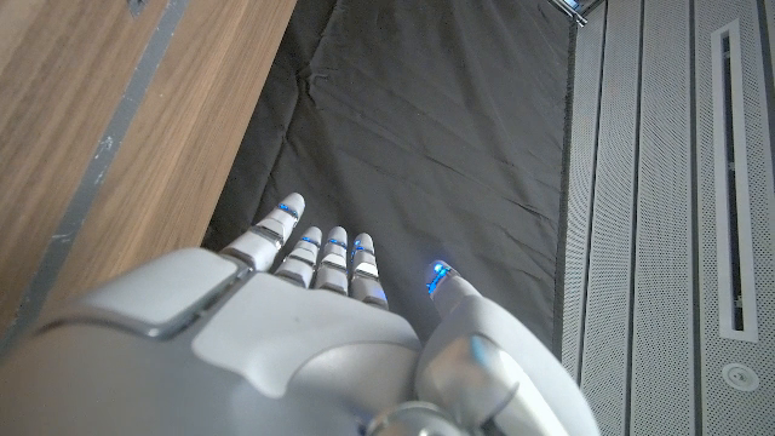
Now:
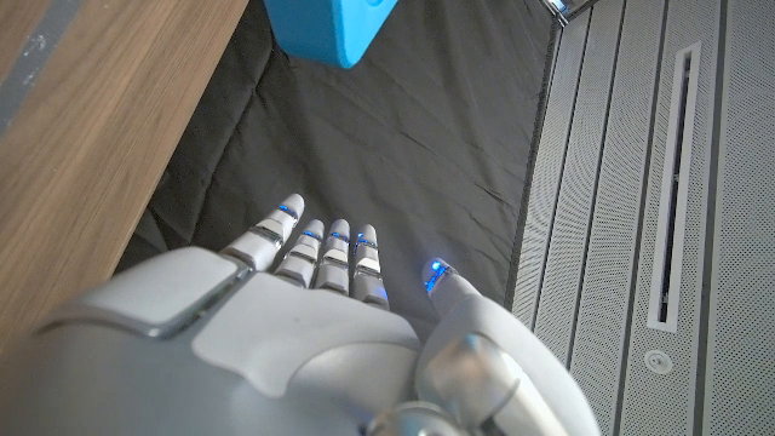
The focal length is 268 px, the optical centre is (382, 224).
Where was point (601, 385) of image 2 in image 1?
[672, 406]
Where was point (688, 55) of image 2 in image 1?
[725, 34]
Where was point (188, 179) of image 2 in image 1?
[229, 231]
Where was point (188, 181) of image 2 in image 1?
[229, 232]
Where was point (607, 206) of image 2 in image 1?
[652, 204]
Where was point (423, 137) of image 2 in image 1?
[450, 159]
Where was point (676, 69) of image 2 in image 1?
[713, 51]
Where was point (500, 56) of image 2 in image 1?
[520, 66]
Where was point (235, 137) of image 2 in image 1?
[270, 184]
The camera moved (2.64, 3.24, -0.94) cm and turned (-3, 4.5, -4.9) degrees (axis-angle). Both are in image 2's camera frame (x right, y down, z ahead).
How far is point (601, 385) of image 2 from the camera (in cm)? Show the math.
Same point in image 1: (672, 406)
Lens distortion: small, but non-square pixels can throw off triangulation
Depth by eye ~ 109.4 cm
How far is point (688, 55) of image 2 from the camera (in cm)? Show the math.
Same point in image 1: (725, 34)
Lens distortion: small, but non-square pixels can throw off triangulation
Depth by eye ~ 122.6 cm
